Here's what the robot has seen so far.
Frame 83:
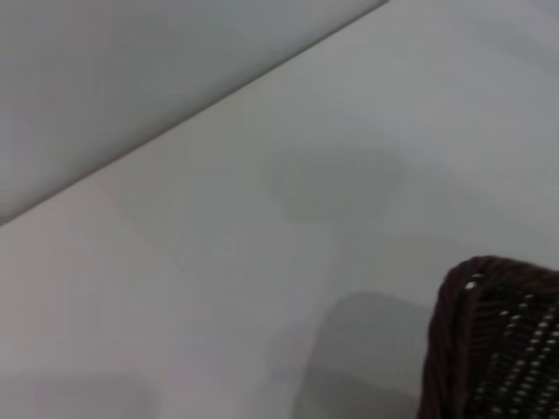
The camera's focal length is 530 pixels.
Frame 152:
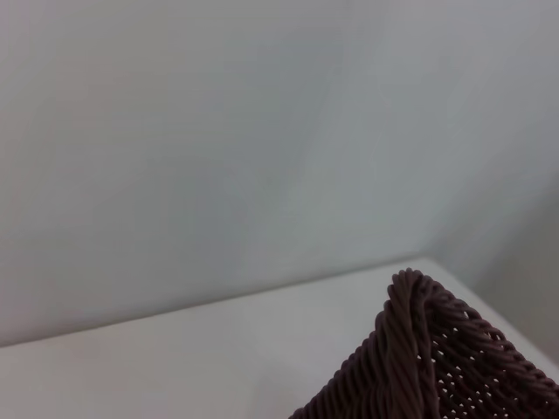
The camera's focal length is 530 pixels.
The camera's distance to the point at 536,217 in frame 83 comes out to 394mm.
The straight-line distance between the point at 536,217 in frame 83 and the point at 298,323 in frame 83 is 202mm.
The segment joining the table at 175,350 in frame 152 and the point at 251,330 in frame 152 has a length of 93mm.
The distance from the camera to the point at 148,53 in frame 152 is 317mm.
